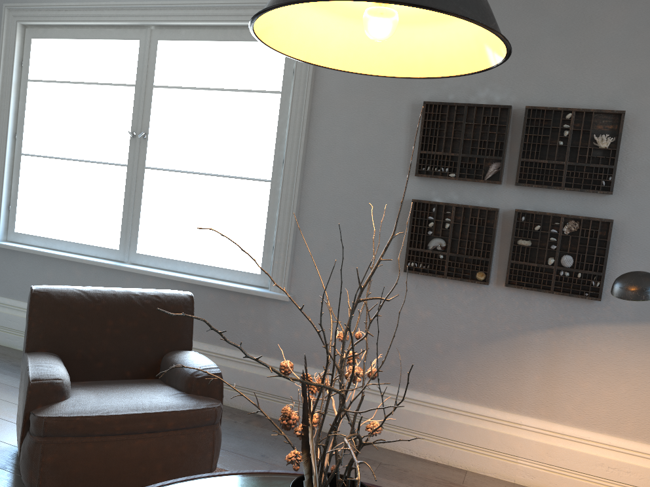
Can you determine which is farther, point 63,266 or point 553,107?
point 63,266

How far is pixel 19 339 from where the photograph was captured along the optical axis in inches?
171

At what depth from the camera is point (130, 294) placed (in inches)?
116

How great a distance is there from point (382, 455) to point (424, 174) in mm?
1586

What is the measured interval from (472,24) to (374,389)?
8.37 ft

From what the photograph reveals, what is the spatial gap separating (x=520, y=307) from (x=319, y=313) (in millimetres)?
1158

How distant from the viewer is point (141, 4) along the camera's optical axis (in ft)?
12.8

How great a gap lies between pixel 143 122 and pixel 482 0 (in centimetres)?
340

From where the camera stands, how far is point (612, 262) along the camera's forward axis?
2960 millimetres

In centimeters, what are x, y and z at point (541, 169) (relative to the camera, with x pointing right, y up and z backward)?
(112, 38, -301)

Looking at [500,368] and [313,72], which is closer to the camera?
[500,368]

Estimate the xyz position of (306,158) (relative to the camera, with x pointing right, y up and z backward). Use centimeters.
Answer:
(-11, 52, -354)

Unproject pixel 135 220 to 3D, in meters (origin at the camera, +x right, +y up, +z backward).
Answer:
(-1.32, 0.16, -4.04)

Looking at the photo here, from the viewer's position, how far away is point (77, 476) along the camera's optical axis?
218 centimetres

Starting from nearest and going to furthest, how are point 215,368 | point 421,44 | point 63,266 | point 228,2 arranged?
point 421,44
point 215,368
point 228,2
point 63,266

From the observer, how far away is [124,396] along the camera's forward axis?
8.04 feet

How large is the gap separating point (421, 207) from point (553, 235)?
70cm

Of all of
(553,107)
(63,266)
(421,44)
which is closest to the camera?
(421,44)

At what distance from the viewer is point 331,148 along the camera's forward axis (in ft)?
11.4

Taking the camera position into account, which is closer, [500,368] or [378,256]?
[500,368]

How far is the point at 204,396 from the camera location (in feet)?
8.39

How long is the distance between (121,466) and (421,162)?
2.14m

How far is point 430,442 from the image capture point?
10.7 ft
